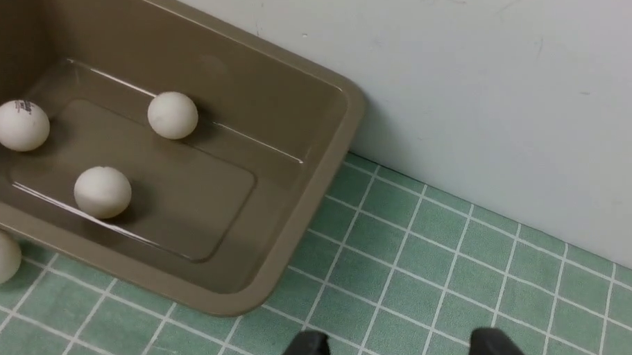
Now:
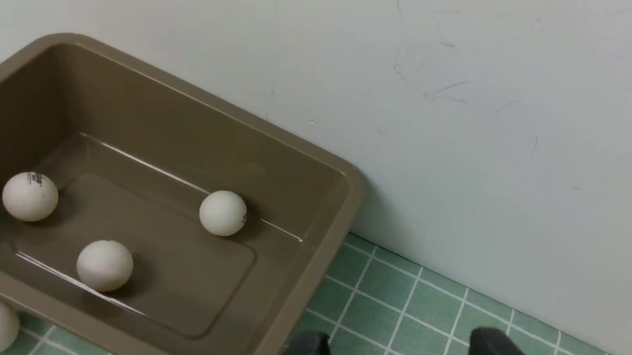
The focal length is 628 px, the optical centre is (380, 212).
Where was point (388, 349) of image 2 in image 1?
[394, 267]
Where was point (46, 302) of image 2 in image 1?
[43, 229]
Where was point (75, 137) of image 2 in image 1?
[62, 63]
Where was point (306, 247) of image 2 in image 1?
[306, 168]
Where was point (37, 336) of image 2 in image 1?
[40, 265]
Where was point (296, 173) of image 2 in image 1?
[292, 91]
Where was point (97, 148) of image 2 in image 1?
[86, 73]
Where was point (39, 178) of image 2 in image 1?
[28, 106]
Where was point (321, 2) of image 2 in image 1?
out of view
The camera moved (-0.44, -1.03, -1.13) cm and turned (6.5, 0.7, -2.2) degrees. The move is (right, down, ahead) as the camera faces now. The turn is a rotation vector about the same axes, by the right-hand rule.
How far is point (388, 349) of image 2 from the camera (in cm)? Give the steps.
Match in image 1: (394, 267)
Lens distortion: small
Corrected for the turn = (394, 267) rotated by (-6.5, -0.7, 2.2) degrees = (383, 340)
Shift in y = 340 - 349 = -9 px, too small to triangulate
Depth by eye ~ 54.6 cm
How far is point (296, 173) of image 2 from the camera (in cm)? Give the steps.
Match in image 1: (292, 91)
Lens distortion: small
Corrected for the turn = (292, 91) rotated by (-6.5, -0.7, 2.2) degrees = (289, 160)
Shift in y = 160 - 173 = -13 px
Pixels from centre = 160 - 212 = -52 px
Depth = (focal length * move down - pixels from centre * move ahead) / shift = (628 * (-1.03) - (-52) * (-1.13)) / (-13) = (-646.84 - 58.76) / (-13) = -705.6 / (-13) = 54.3 cm
